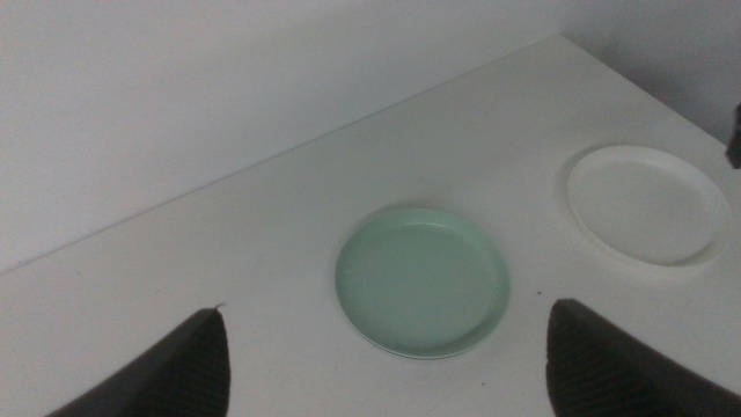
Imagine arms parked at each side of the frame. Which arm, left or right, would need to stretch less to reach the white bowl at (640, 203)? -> right
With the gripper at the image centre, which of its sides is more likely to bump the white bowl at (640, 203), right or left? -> right
